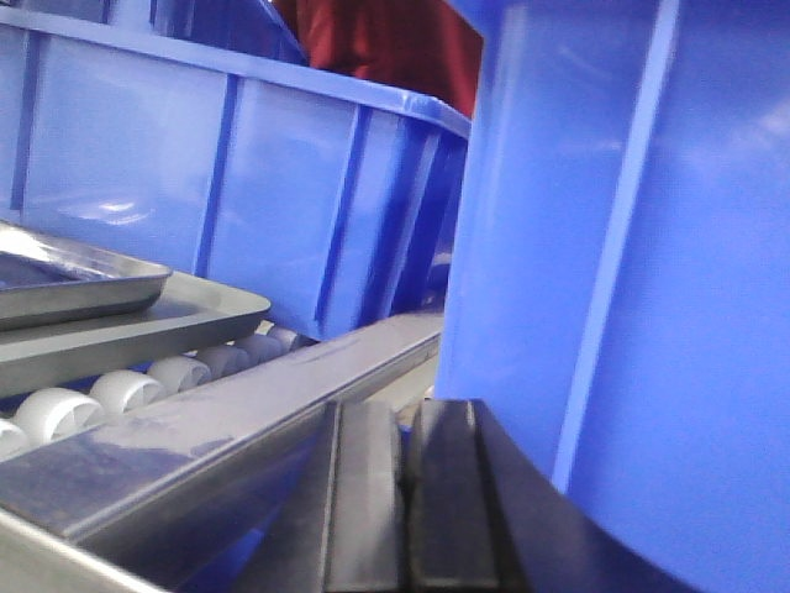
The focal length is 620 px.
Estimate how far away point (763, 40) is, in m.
0.144
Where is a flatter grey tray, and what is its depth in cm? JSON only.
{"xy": [58, 264], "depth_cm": 49.0}
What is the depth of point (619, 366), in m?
0.177
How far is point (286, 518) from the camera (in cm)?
8.4
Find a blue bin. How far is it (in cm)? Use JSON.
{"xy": [300, 185], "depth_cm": 46.8}
